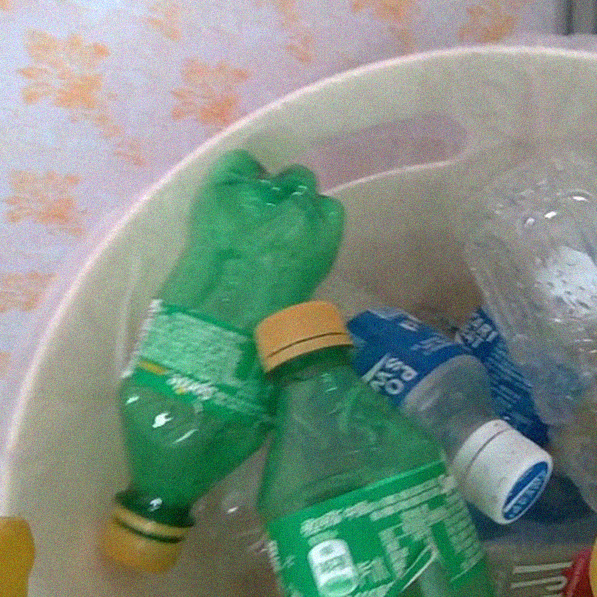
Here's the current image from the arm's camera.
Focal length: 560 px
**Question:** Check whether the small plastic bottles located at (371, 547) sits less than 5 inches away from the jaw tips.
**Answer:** Yes

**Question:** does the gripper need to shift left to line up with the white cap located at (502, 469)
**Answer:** No

